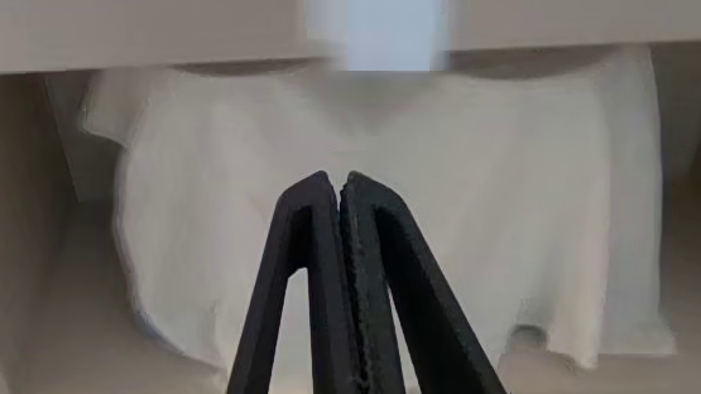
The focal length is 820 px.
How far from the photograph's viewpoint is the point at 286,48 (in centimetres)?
57.9

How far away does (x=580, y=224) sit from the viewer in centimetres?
80.1

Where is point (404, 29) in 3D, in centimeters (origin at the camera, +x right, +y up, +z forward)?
(1.9, 6.1, 30.9)

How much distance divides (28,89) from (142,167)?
0.248m

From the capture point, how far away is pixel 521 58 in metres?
0.730

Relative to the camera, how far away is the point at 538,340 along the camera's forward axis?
88.2 cm

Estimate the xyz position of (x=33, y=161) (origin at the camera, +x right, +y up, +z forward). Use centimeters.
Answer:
(-36.3, 4.2, 90.8)

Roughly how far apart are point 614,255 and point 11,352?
61.0 centimetres

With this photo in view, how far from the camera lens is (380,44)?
0.313m

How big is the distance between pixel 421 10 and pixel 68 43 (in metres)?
0.343

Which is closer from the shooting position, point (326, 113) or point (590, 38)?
point (590, 38)

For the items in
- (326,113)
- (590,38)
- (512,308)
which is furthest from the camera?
(512,308)

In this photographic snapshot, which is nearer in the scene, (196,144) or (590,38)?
(590,38)

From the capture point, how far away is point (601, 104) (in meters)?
0.742

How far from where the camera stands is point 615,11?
0.581m

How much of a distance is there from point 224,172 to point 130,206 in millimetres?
96

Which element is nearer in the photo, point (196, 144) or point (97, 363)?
point (196, 144)

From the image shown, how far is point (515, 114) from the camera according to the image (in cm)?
73.6

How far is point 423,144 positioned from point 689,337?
38.0 centimetres

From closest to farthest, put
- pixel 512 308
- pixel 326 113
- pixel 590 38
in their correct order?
1. pixel 590 38
2. pixel 326 113
3. pixel 512 308

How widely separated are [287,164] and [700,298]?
49.7 cm

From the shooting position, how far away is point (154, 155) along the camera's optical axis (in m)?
0.740

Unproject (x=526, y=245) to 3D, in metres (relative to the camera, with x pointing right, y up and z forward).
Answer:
(0.165, -0.047, 0.810)
